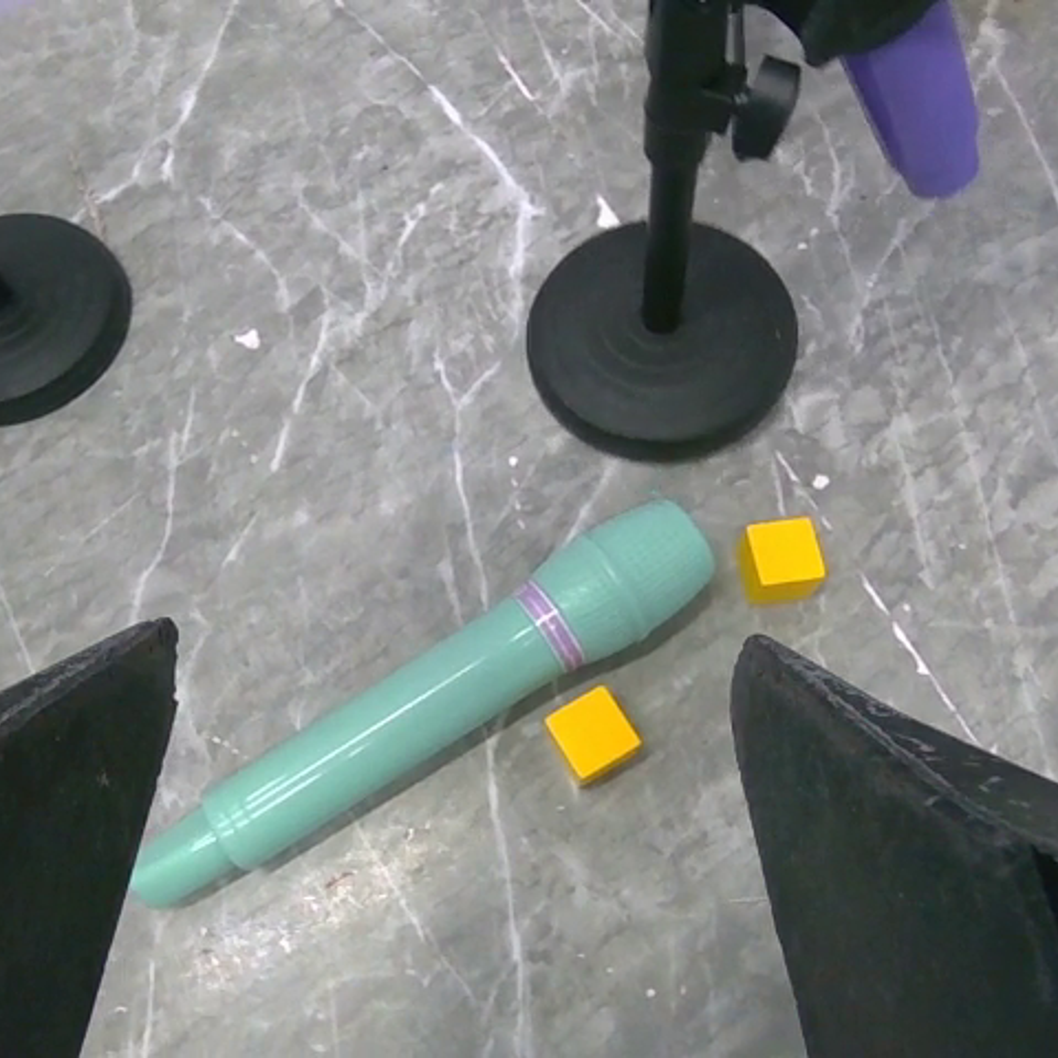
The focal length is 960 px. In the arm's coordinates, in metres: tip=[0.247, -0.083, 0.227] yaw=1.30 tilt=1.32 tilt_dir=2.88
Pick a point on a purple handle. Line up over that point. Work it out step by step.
Purple handle: pixel (911, 82)
Going straight down, the gripper lands at: (500, 831)
Offset right in the picture: about 0.130 m
Offset up in the picture: about 0.201 m
Picture right, in the arm's axes = (cos(yaw), sin(yaw)) = (cos(1.30), sin(1.30)) = (0.267, 0.964)
Picture up, in the arm's axes = (-sin(yaw), cos(yaw)) = (-0.964, 0.267)
Move = offset right * picture right + offset up * picture up = 0.130 * (0.267, 0.964) + 0.201 * (-0.964, 0.267) = (-0.159, 0.179) m
New position = tip + move = (0.247, -0.083) + (-0.159, 0.179) = (0.088, 0.096) m
Length of the move = sqrt((-0.159)^2 + 0.179^2) = 0.239 m
Lined up before moving (within 0.02 m)? 0.239 >= 0.02, so no
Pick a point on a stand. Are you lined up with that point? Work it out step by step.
Stand: pixel (9, 303)
Going straight down, the gripper lands at: (500, 831)
Offset right in the picture: about -0.222 m
Offset up in the picture: about 0.224 m
Picture right, in the arm's axes = (cos(yaw), sin(yaw)) = (cos(1.30), sin(1.30)) = (0.267, 0.964)
Picture up, in the arm's axes = (-sin(yaw), cos(yaw)) = (-0.964, 0.267)
Move = offset right * picture right + offset up * picture up = -0.222 * (0.267, 0.964) + 0.224 * (-0.964, 0.267) = (-0.275, -0.154) m
New position = tip + move = (0.247, -0.083) + (-0.275, -0.154) = (-0.028, -0.237) m
Length of the move = sqrt((-0.275)^2 + (-0.154)^2) = 0.315 m
Lined up (within 0.02 m)? 0.315 >= 0.02, so no
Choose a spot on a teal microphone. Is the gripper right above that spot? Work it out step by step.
Teal microphone: pixel (627, 574)
Going straight down, the gripper lands at: (500, 831)
Offset right in the picture: about 0.046 m
Offset up in the picture: about 0.082 m
Picture right, in the arm's axes = (cos(yaw), sin(yaw)) = (cos(1.30), sin(1.30)) = (0.267, 0.964)
Picture up, in the arm's axes = (-sin(yaw), cos(yaw)) = (-0.964, 0.267)
Move = offset right * picture right + offset up * picture up = 0.046 * (0.267, 0.964) + 0.082 * (-0.964, 0.267) = (-0.067, 0.066) m
New position = tip + move = (0.247, -0.083) + (-0.067, 0.066) = (0.180, -0.017) m
Length of the move = sqrt((-0.067)^2 + 0.066^2) = 0.094 m
Lined up (within 0.02 m)? 0.094 >= 0.02, so no
